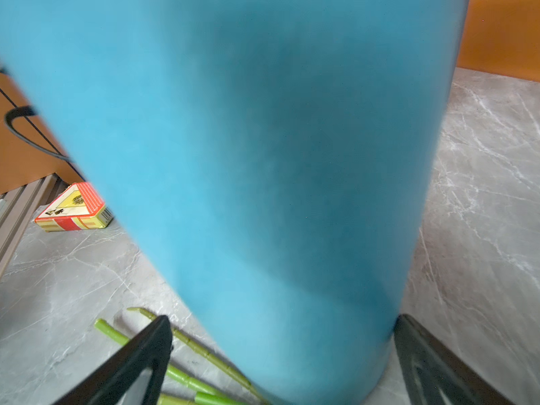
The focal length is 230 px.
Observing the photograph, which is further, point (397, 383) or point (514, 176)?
point (514, 176)

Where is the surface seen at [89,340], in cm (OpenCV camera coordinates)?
(-14.3, 10.2, 19.2)

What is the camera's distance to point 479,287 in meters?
0.148

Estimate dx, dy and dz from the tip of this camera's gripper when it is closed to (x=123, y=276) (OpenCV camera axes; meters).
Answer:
(-0.147, 0.018, 0.133)

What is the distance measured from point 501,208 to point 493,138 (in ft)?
0.354

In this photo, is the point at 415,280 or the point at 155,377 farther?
the point at 415,280

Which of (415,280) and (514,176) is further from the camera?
(514,176)

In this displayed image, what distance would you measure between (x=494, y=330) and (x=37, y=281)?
395mm

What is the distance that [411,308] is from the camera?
149mm

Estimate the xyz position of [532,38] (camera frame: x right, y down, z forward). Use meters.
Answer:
(0.391, -0.227, 0.311)

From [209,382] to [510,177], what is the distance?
29.9 centimetres

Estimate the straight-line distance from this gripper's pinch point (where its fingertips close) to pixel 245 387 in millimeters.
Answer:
77

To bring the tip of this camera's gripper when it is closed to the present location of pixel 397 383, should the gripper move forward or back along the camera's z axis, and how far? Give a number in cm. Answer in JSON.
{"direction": "forward", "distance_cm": 3.0}

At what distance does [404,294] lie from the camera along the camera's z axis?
156mm

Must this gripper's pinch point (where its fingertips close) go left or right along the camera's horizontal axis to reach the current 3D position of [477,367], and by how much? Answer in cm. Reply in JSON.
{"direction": "right", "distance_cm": 11.0}

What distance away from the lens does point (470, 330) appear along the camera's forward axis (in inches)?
5.27

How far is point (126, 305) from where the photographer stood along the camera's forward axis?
8.10 inches

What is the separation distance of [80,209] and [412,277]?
1.186 feet

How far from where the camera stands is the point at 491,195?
0.192m

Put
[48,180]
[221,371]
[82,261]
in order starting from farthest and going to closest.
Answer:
1. [48,180]
2. [82,261]
3. [221,371]

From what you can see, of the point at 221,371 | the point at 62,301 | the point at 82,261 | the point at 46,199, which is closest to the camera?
the point at 221,371

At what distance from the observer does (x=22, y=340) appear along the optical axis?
20.7 centimetres

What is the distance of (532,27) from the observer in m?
0.307

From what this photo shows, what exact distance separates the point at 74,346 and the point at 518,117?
50.1 centimetres

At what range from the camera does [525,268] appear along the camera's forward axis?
5.86 inches

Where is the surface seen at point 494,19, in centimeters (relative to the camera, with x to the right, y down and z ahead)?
(36.3, -27.6, 34.0)

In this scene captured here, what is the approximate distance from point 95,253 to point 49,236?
0.095m
